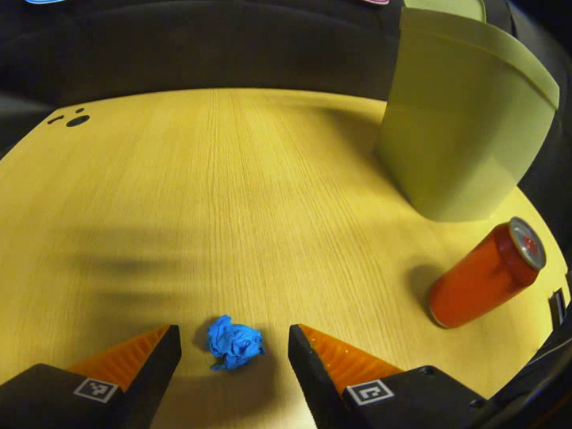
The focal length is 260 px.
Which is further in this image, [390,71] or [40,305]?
[390,71]

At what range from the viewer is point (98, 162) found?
10.81 inches

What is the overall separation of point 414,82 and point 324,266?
28.8 centimetres

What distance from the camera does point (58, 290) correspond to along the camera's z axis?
5.78 inches

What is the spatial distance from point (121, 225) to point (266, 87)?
1.609 feet

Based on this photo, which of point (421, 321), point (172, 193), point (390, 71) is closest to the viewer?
point (421, 321)

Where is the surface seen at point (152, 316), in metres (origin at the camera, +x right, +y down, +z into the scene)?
(-0.098, 0.089, 0.159)

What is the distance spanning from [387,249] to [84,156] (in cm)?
42.6

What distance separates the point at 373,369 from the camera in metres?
0.090

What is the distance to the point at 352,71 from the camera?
49.7 centimetres

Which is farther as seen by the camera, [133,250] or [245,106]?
[245,106]

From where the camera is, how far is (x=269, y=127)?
397 mm

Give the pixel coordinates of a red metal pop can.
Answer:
[486,274]

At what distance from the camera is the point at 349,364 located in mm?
97

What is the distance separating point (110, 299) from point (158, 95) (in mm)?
506

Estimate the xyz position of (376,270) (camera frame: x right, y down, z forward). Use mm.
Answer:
(90, 60, 232)

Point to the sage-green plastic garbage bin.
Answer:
[464, 132]

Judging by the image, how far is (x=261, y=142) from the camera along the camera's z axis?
359 mm

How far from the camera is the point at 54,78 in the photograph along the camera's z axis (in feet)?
0.992
